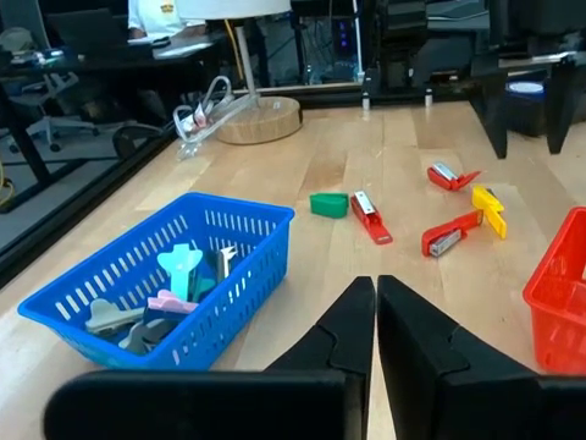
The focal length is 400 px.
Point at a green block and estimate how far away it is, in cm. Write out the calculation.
Location: (327, 202)
Edge pixels: (310, 205), (347, 205)
Apparent size = 347 - 310 = 37 px
True size: about 3.9 cm
Distance = focal length * true size / apparent size = 400 * 3.9 / 37 = 42.2 cm
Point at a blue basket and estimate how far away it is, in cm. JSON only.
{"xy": [211, 221], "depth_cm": 34.9}
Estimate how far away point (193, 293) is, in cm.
29.2
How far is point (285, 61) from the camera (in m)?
3.396
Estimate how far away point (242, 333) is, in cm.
28.4
